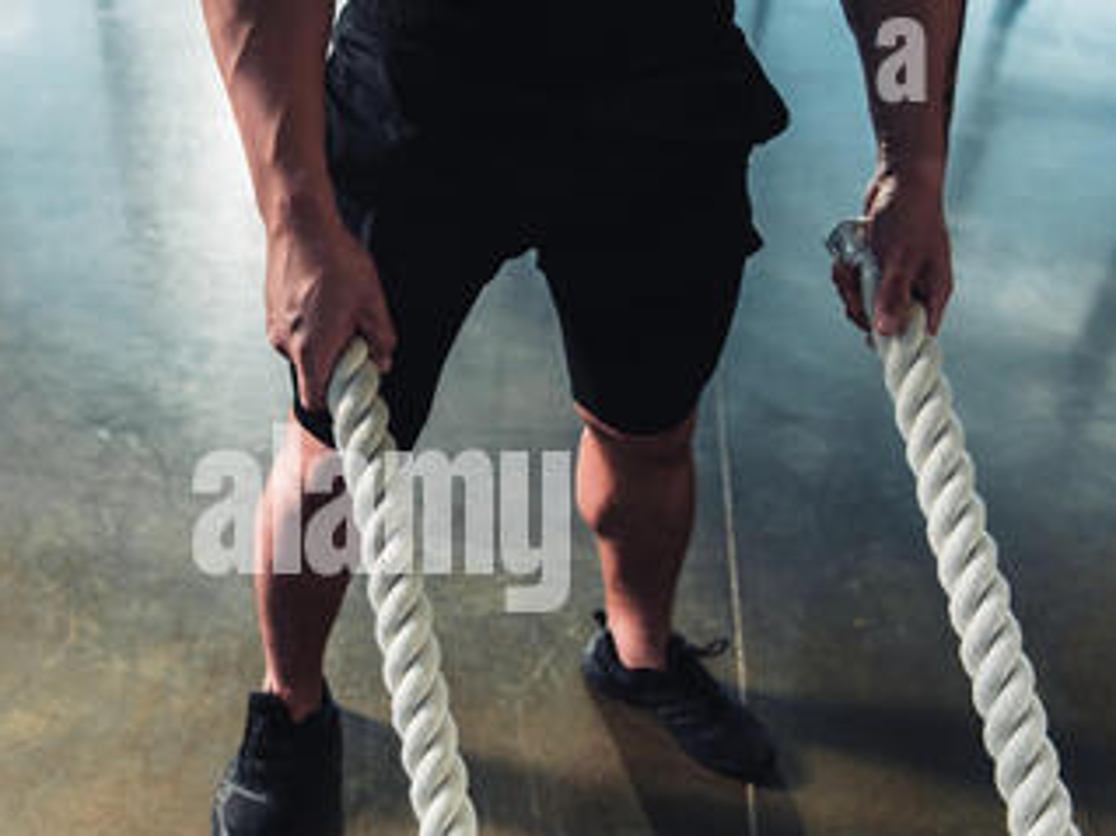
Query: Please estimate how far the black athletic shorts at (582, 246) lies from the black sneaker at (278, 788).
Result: 2.5 feet
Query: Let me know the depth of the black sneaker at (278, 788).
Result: Roughly 6.4 feet from the viewpoint.
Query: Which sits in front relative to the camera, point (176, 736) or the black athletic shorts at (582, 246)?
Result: The black athletic shorts at (582, 246), I think.
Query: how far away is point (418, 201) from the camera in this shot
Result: 5.3 feet from the camera.
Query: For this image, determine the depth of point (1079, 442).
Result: Depth: 8.8 feet.
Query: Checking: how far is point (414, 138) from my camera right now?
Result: Estimated at 5.1 feet.
